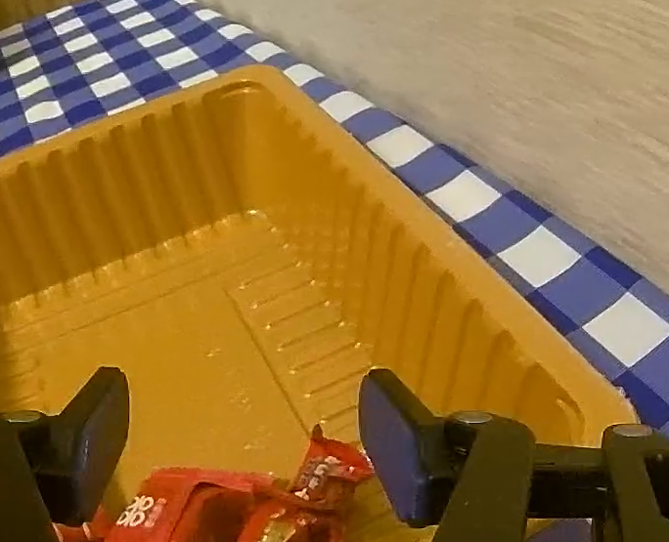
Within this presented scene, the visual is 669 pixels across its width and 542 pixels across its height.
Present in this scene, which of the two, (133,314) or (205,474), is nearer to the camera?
(205,474)

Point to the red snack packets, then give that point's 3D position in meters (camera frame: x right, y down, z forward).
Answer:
(217, 531), at (-0.035, 0.082, 0.218)

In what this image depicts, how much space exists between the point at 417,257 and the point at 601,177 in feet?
0.358

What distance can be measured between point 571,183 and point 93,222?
230 mm

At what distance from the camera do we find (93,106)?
1.650 feet

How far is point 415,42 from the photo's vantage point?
38.2cm

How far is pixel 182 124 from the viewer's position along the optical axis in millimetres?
353

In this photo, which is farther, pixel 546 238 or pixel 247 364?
pixel 546 238

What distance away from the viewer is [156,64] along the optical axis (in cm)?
54.0

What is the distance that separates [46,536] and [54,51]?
0.620 metres

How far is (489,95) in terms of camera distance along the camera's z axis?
0.346m

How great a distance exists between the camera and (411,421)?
105 millimetres

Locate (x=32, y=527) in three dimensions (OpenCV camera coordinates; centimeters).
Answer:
(-3.0, 2.7, 6.7)

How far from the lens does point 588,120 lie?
11.51 inches

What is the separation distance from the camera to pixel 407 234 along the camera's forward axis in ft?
0.815

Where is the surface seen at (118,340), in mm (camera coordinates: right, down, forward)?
(-97, 32, 320)

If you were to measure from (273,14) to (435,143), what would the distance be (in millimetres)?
200

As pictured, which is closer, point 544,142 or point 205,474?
point 205,474
